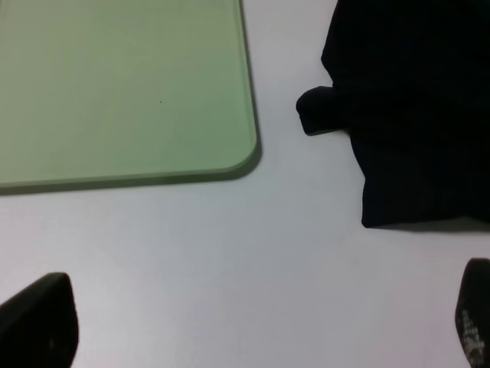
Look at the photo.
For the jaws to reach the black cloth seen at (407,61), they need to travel 143 mm to the right, 13 mm up and 336 mm forward.
